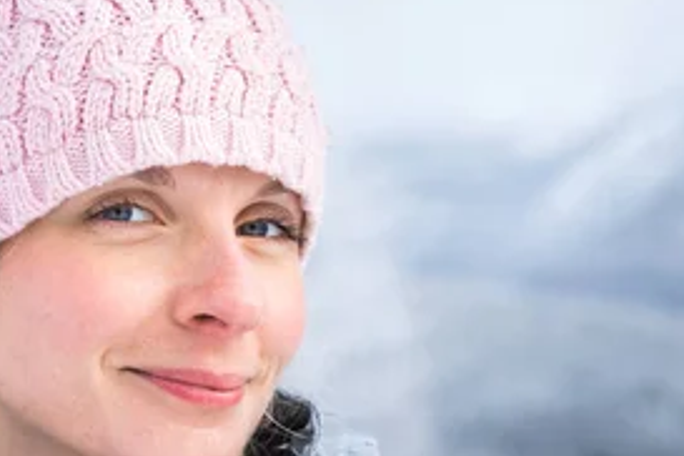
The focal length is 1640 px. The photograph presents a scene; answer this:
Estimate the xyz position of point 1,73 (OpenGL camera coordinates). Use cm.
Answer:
(-24, 11, -119)

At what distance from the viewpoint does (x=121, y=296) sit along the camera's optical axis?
1.14 m

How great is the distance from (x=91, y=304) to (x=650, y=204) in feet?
10.0

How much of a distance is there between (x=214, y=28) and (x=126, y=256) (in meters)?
0.19

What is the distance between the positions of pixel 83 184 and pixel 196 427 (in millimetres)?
188

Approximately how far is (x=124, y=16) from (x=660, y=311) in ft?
9.46

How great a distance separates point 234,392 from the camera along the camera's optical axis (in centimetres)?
116

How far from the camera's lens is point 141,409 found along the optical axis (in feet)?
3.76

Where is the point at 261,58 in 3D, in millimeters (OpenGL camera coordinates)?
(-60, 127, -1236)

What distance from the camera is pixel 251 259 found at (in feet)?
3.96

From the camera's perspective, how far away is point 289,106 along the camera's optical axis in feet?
4.08

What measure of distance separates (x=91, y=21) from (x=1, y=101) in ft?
0.28

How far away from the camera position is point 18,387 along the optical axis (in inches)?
46.8

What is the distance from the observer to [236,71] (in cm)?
121

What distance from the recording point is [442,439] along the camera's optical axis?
365 centimetres

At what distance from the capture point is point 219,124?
118cm

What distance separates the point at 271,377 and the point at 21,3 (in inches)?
12.9

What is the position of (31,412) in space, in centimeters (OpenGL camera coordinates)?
(-22, -13, -118)
